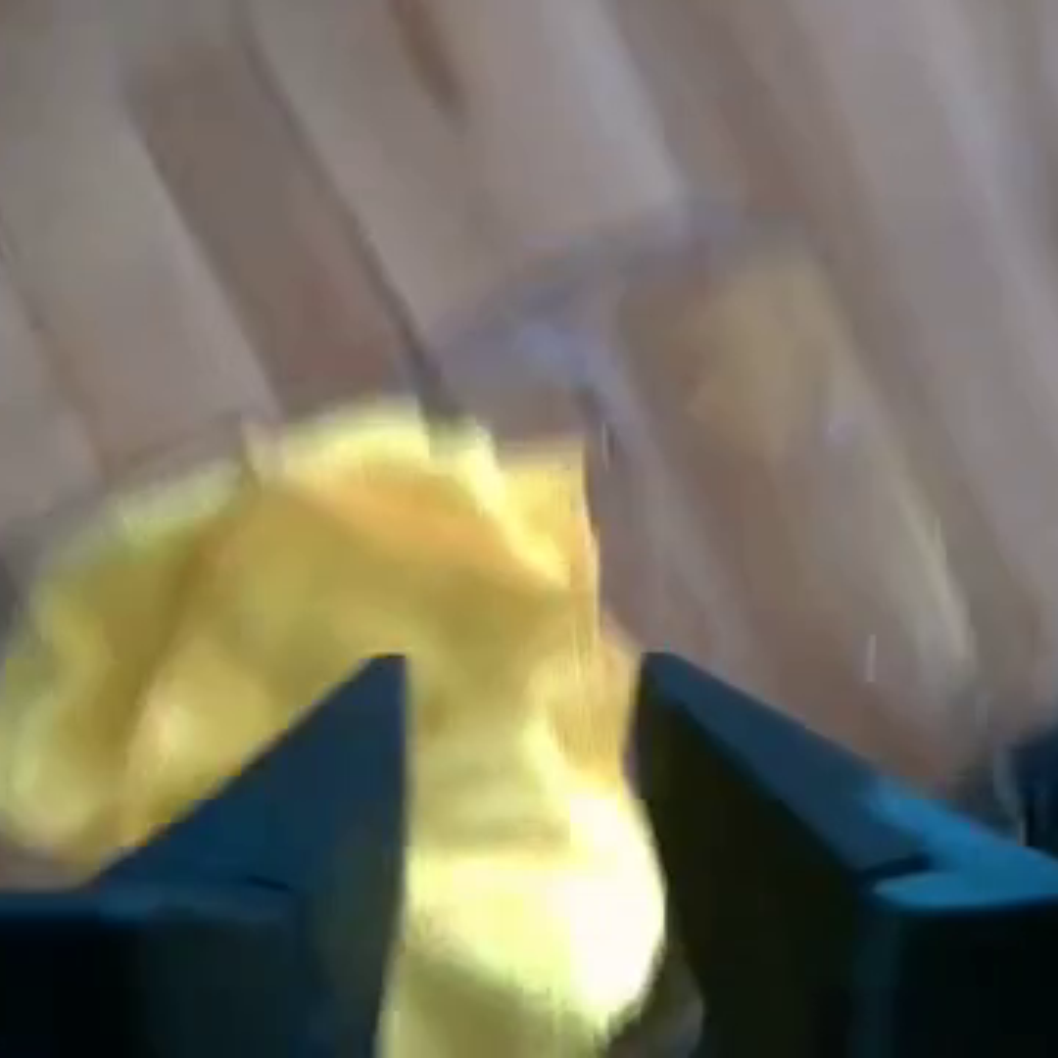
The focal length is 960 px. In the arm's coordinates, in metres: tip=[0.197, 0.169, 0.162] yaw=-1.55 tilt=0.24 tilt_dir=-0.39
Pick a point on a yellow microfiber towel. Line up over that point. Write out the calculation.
Yellow microfiber towel: at (380, 542)
Where the gripper would land: (443, 539)
Gap right in the image ≈ -0.015 m
Gap up in the image ≈ -0.001 m
Image right, in the arm's axes = (cos(yaw), sin(yaw)) = (cos(-1.55), sin(-1.55)) = (0.021, -1.000)
Image up, in the arm's axes = (-sin(yaw), cos(yaw)) = (1.000, 0.021)
Move = gap right × image right + gap up × image up = -0.015 × (0.021, -1.000) + (-0.001) × (1.000, 0.021) = (-0.001, 0.015) m
Goal = tip + move = (0.197, 0.169) + (-0.001, 0.015) = (0.196, 0.184) m
Distance to move = √((-0.001)² + 0.015²) = 0.015 m
Lined up to begin with (within 0.02 m)? 0.015 < 0.02, so yes
